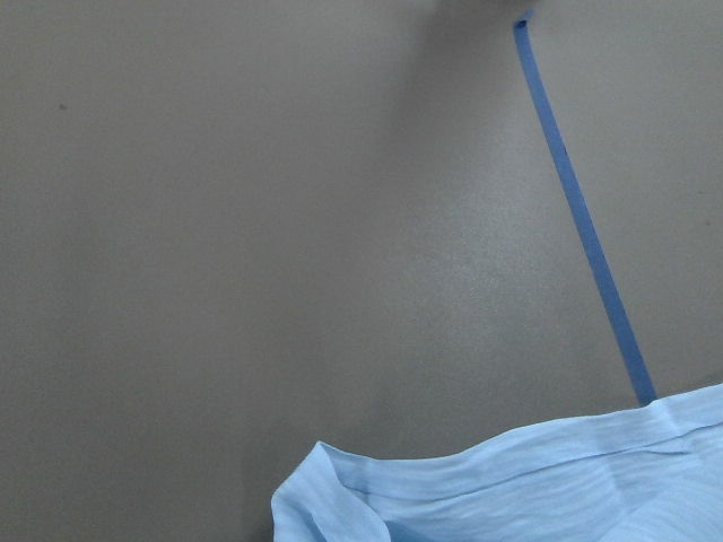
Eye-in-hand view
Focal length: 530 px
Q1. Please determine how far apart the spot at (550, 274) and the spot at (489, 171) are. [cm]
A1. 6.8

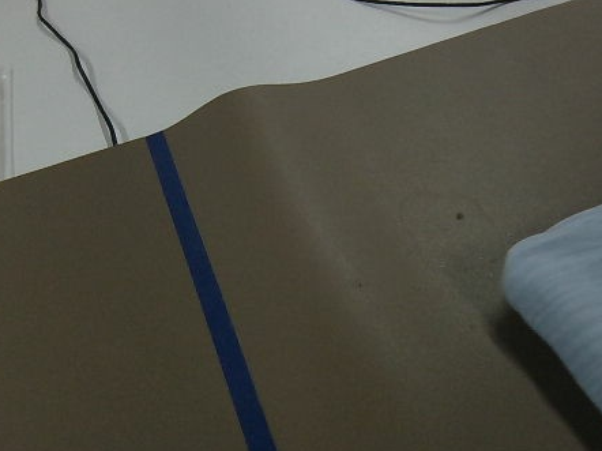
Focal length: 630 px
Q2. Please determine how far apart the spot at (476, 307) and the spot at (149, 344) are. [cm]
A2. 13.9

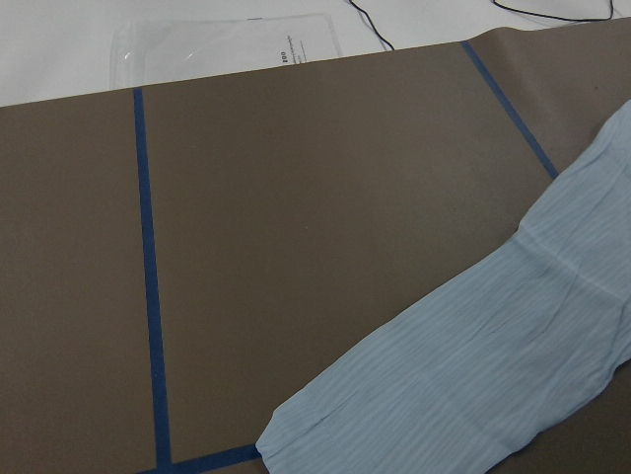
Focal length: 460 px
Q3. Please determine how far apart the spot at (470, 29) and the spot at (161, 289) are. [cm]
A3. 67.4

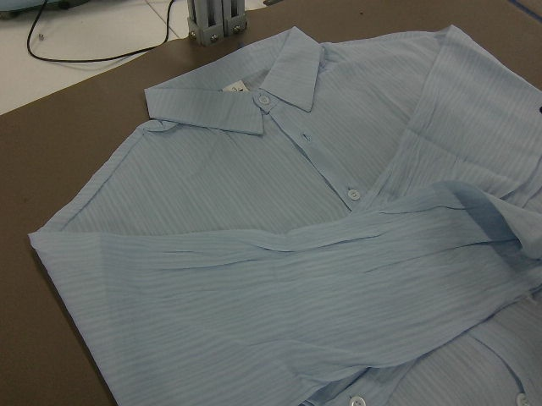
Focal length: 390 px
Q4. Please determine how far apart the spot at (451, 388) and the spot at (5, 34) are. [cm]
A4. 77.3

